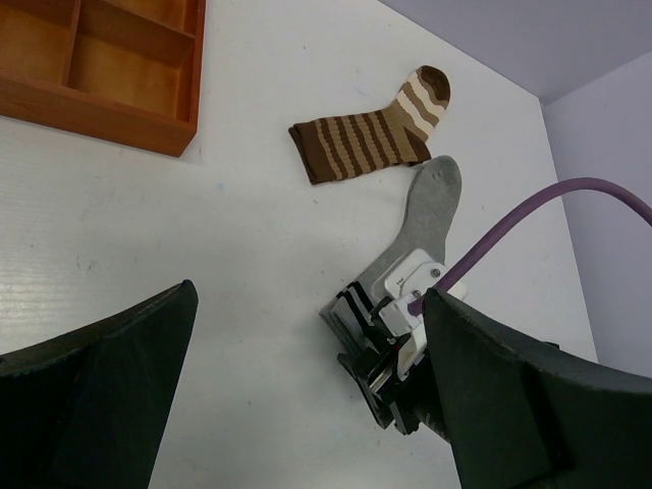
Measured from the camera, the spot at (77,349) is 8.4 centimeters away.
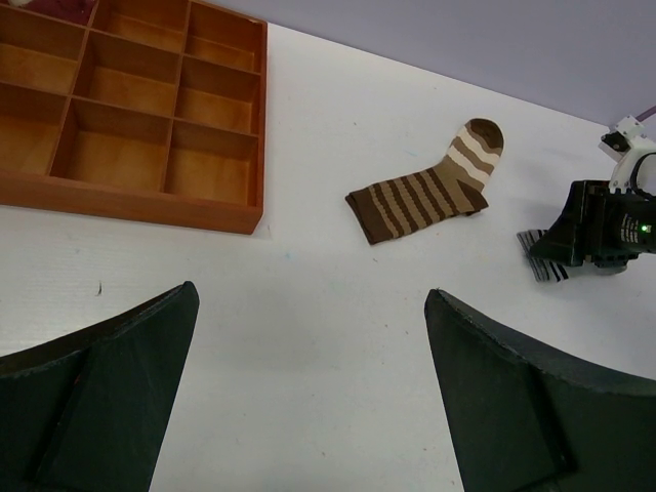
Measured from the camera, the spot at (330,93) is 53.8 centimeters away.
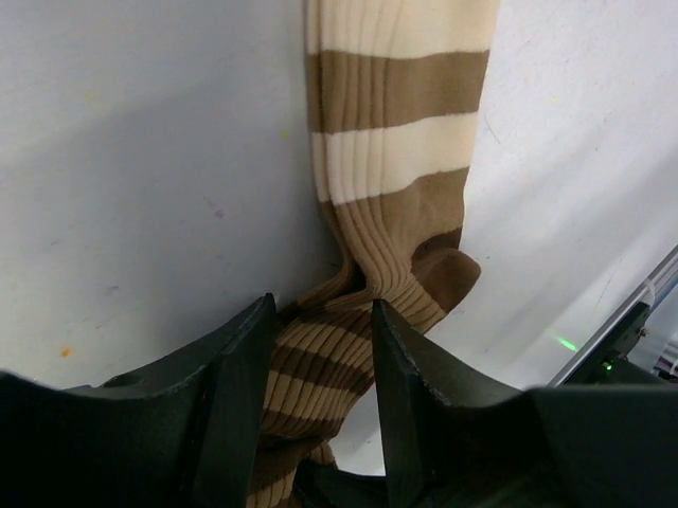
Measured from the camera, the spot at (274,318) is 15.0 centimeters away.
